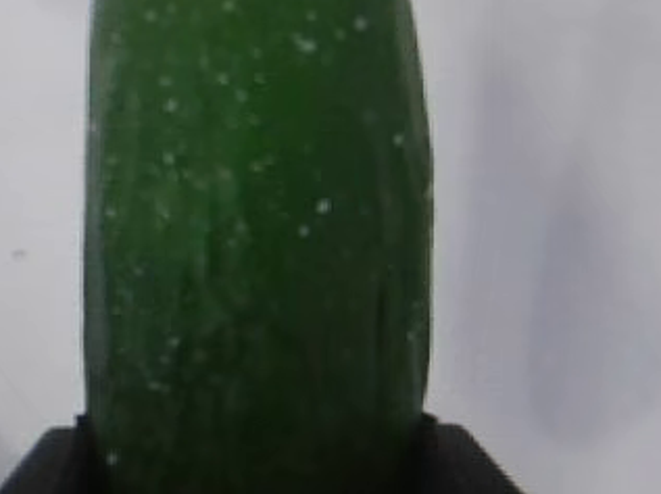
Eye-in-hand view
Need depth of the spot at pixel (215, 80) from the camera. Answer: 4 inches.
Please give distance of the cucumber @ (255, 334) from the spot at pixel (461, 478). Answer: 1 inch.
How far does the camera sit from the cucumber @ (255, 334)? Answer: 4 inches.
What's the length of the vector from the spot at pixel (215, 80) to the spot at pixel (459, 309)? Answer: 7 inches.
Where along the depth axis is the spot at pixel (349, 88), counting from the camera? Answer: 4 inches.
